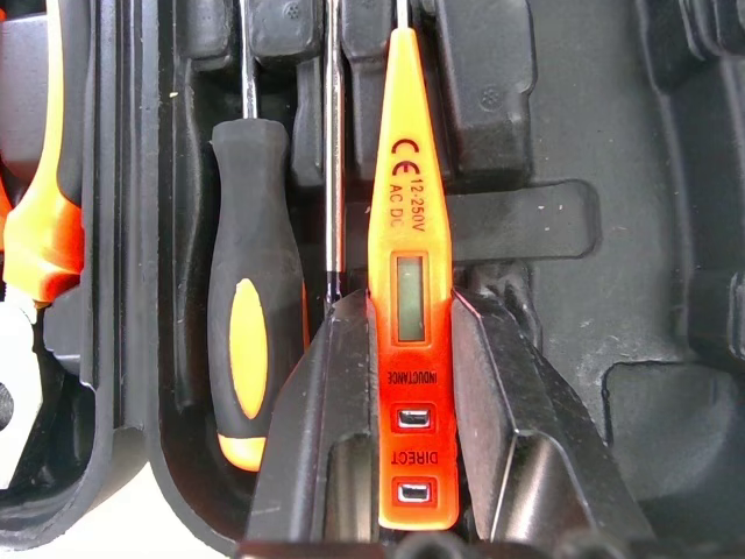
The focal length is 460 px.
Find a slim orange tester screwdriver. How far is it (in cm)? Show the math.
Location: (403, 234)
Opposite edges: (368, 267), (451, 264)
Size in pixels = √((451 - 368)² + (267 - 264)²) = 83 px
Real size ≈ 1.7 cm
Depth = focal length × real size / size in pixels = 460 × 1.7 / 83 = 9.4 cm
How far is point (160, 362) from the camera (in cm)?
10.4
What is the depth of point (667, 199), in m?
0.109
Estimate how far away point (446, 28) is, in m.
0.101
